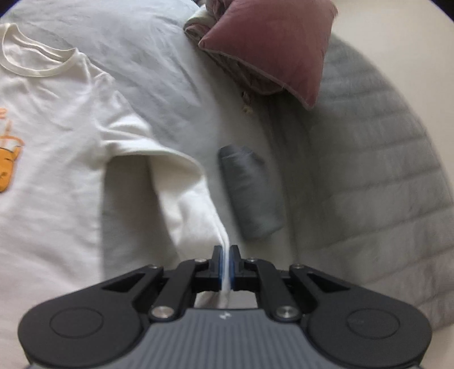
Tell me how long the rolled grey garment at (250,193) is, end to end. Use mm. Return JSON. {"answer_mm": 188}
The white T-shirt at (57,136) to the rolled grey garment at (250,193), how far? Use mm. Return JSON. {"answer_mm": 332}
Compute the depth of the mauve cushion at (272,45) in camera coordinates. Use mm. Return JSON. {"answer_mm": 473}
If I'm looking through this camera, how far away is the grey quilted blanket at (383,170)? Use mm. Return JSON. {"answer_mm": 542}
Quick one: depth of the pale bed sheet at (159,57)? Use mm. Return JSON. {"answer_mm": 380}
